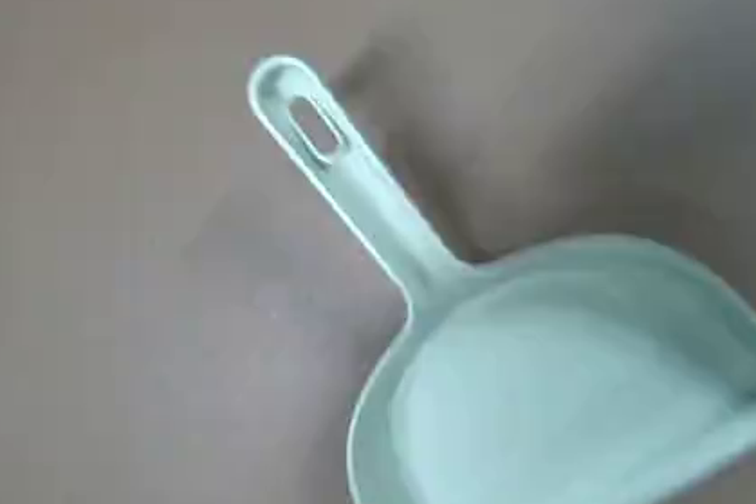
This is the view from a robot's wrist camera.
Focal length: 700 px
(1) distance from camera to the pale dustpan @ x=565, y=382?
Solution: 38.5 cm
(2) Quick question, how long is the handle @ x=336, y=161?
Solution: 13.8 cm
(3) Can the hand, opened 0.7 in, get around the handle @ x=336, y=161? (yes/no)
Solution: no
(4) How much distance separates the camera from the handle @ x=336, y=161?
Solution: 33.3 cm
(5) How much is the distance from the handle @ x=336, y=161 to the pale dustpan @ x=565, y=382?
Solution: 17.1 cm
